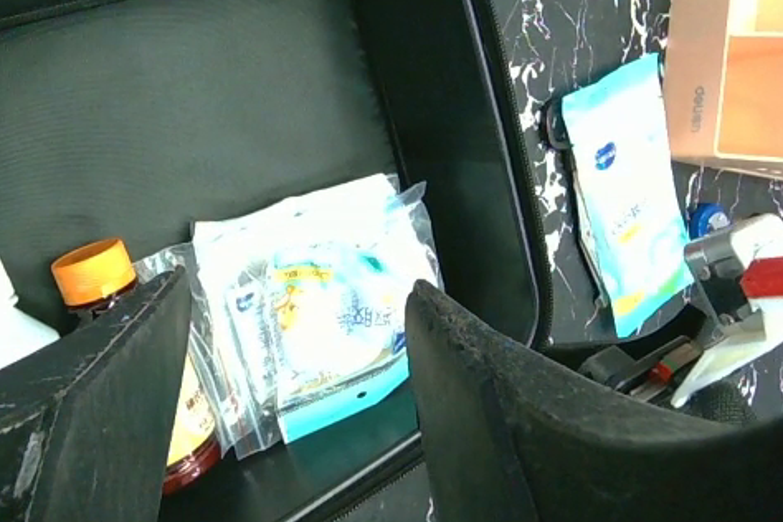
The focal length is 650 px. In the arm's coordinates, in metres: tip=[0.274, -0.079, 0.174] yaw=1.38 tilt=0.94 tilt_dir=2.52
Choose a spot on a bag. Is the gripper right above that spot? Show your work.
Bag: at (94, 22)
Spot straight below the gripper: (127, 236)
Offset right in the picture ≈ -0.012 m
Offset up in the picture ≈ 0.090 m
Picture right, in the arm's axes = (cos(yaw), sin(yaw)) = (cos(1.38), sin(1.38)) = (0.190, 0.982)
Picture up, in the arm's axes = (-sin(yaw), cos(yaw)) = (-0.982, 0.190)
Move = offset right * picture right + offset up * picture up = -0.012 * (0.190, 0.982) + 0.090 * (-0.982, 0.190) = (-0.091, 0.005) m
New position = tip + move = (0.274, -0.079) + (-0.091, 0.005) = (0.183, -0.074) m
Length of the move = sqrt((-0.091)^2 + 0.005^2) = 0.091 m
Lined up (within 0.02 m)? 0.091 >= 0.02, so no
